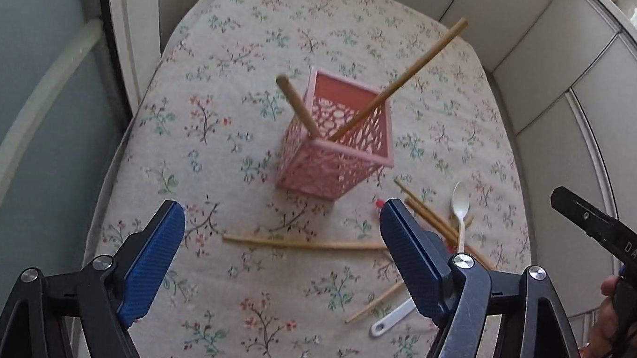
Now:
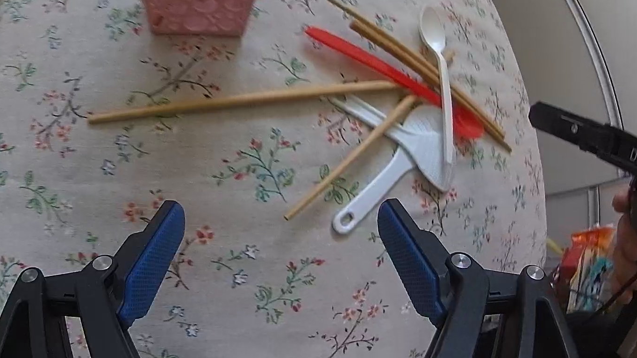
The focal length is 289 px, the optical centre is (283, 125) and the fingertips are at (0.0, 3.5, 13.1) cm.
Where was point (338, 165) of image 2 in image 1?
[381, 294]
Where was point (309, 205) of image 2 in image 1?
[359, 316]
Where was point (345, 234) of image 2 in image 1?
[377, 337]
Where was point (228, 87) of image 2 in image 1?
[322, 235]
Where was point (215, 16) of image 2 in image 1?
[324, 188]
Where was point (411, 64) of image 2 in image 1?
[439, 229]
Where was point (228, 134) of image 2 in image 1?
[318, 265]
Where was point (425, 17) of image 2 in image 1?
[456, 191]
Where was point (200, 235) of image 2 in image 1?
[288, 325]
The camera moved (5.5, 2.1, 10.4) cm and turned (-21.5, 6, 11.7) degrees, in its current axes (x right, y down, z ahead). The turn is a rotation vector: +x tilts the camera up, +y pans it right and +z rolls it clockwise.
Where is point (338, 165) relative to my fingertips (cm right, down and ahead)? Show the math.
In image 1: (381, 294)
Lens distortion: too large to triangulate
Depth by eye ≈ 19.1 cm
Right of the camera = (x − centre x) × depth / focal length = (338 − 283) × 19.1 / 289 = 3.6 cm
Down from the camera = (y − centre y) × depth / focal length = (165 − 125) × 19.1 / 289 = 2.6 cm
From the fingertips = (right, down, depth) − fingertips = (3.6, 2.6, 19.1) − (0.0, 3.5, 13.1) = (3.6, -0.9, 6.0) cm
Between the fingers? no
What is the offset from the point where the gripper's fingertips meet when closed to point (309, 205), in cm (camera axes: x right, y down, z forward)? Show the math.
In image 1: (359, 316)
Lens distortion: too large to triangulate
Depth by eye ≈ 17.9 cm
Right of the camera = (x − centre x) × depth / focal length = (309 − 283) × 17.9 / 289 = 1.6 cm
Down from the camera = (y − centre y) × depth / focal length = (205 − 125) × 17.9 / 289 = 5.0 cm
From the fingertips = (right, down, depth) − fingertips = (1.6, 5.0, 17.9) − (0.0, 3.5, 13.1) = (1.6, 1.5, 4.8) cm
Between the fingers? no
